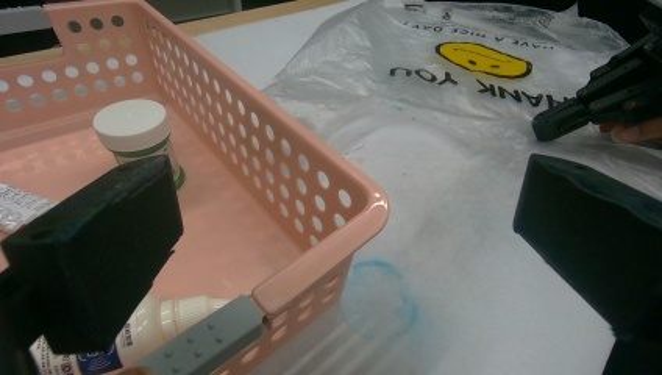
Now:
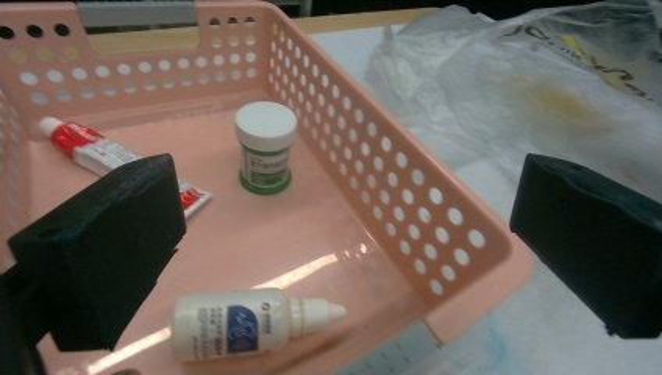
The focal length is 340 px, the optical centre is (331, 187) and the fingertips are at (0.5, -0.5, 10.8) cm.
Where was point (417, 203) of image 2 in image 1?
[293, 175]
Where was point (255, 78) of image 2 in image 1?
[144, 82]
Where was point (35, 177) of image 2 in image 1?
out of view
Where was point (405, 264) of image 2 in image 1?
[304, 244]
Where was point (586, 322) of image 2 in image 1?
[500, 266]
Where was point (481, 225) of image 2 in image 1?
[344, 182]
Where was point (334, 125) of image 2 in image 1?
[215, 113]
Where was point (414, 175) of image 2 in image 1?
[283, 146]
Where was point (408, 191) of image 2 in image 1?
[284, 165]
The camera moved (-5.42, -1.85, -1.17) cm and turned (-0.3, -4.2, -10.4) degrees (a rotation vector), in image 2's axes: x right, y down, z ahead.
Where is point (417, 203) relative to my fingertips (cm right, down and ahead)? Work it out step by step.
In image 1: (293, 175)
Lens distortion: small
With the camera's turn undone = (293, 175) rotated by (0.3, 4.2, 10.4) degrees = (321, 169)
Parallax in x = 321 - 417 = -96 px
Pixels from centre = 321 - 331 = -10 px
Depth = (focal length * move right - pixels from centre * move ahead) / parallax = (340 * (-5.42) - (-10) * (-1.17)) / (-96) = (-1842.8 - 11.7) / (-96) = -1854.5 / (-96) = 19.3 cm
Right of the camera = (x - centre x) * depth / focal length = (417 - 331) * 19.3 / 340 = 4.9 cm
Down from the camera = (y - centre y) * depth / focal length = (203 - 187) * 19.3 / 340 = 0.9 cm
From the fingertips = (right, down, depth) - fingertips = (4.9, 0.9, 19.3) - (0.5, -0.5, 10.8) = (4.4, 1.4, 8.5) cm
Is that point where the fingertips would close? no
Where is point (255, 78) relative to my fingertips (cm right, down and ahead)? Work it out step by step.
In image 1: (144, 82)
Lens distortion: small
With the camera's turn undone = (144, 82) rotated by (0.3, 4.2, 10.4) degrees = (196, 55)
Parallax in x = 196 - 255 = -59 px
Pixels from centre = 196 - 331 = -135 px
Depth = (focal length * move right - pixels from centre * move ahead) / parallax = (340 * (-5.42) - (-135) * (-1.17)) / (-59) = (-1842.8 - 157.95) / (-59) = -2000.75 / (-59) = 33.9 cm
Right of the camera = (x - centre x) * depth / focal length = (255 - 331) * 33.9 / 340 = -7.6 cm
Down from the camera = (y - centre y) * depth / focal length = (78 - 187) * 33.9 / 340 = -10.9 cm
From the fingertips = (right, down, depth) - fingertips = (-7.6, -10.9, 33.9) - (0.5, -0.5, 10.8) = (-8.1, -10.4, 23.1) cm
Is that point where the fingertips would close? no
